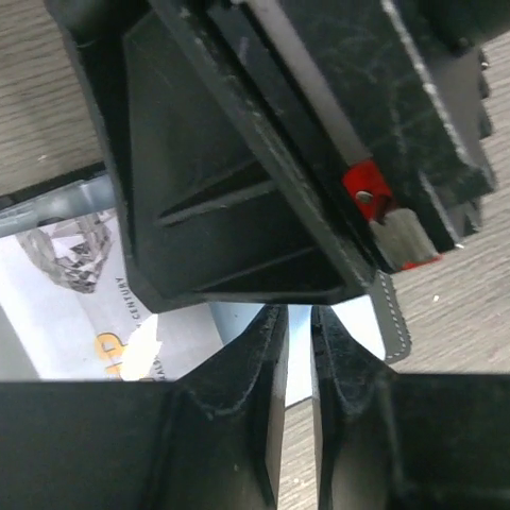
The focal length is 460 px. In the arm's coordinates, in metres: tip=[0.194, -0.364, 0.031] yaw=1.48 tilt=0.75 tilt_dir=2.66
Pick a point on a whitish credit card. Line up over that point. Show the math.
Whitish credit card: at (57, 298)
Going straight down, the gripper lands at: (282, 299)
Gap right in the picture ≈ -0.070 m
Gap up in the picture ≈ 0.010 m
Picture right, in the arm's axes = (cos(yaw), sin(yaw)) = (cos(1.48), sin(1.48)) = (0.091, 0.996)
Picture up, in the arm's axes = (-sin(yaw), cos(yaw)) = (-0.996, 0.091)
Move = gap right · picture right + gap up · picture up = -0.070 · (0.091, 0.996) + 0.010 · (-0.996, 0.091) = (-0.016, -0.069) m
Target = tip + move = (0.194, -0.364) + (-0.016, -0.069) = (0.178, -0.433) m
Distance to move = √((-0.016)² + (-0.069)²) = 0.071 m
Already lined up (within 0.02 m)? 0.071 ≥ 0.02, so no
